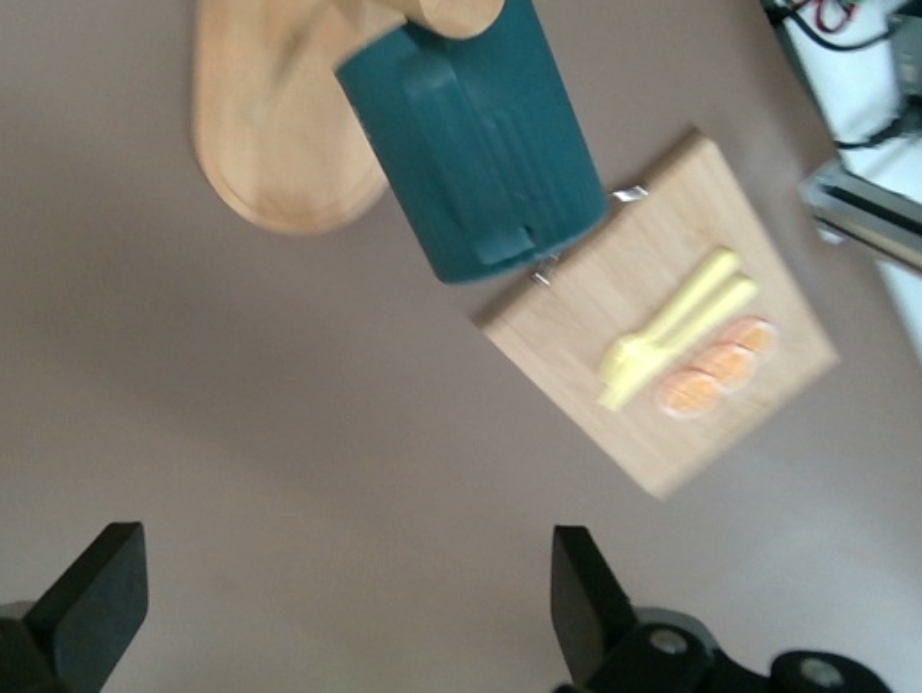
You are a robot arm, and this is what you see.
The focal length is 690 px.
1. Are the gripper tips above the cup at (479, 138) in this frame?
no
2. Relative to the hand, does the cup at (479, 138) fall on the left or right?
right
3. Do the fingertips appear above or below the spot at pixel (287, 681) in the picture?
above
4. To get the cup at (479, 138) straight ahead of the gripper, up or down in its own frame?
up
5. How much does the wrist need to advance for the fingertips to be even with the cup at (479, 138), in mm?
74
